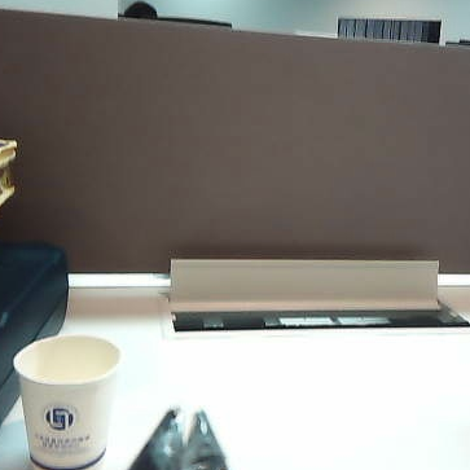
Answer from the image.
Looking down the gripper's axis, the fingertips are behind the like cup near [65, 407] by 214 millimeters.
The horizontal offset in the image from the tool tip to the like cup near [65, 407] is 111 millimeters left.
